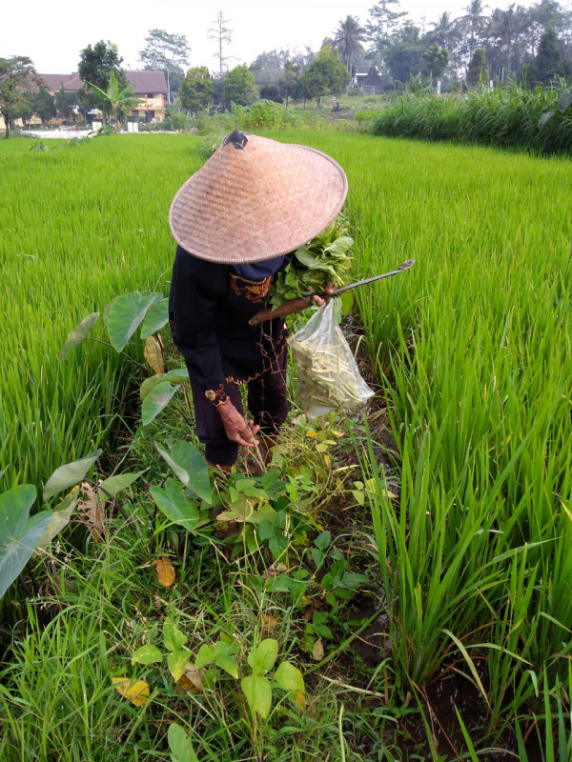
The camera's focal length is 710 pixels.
(1) Of the dark trousers and the woven bamboo hat at [256, 200], which is a longer way from the camera? Answer in a sentence.
Solution: I'd go with the dark trousers.
(2) Could you estimate how far the plastic bag is from the camera? Tell me briefly.
Solution: Estimated at 205 cm.
(3) Is the breadth of the dark trousers smaller than 50 cm?
Solution: yep
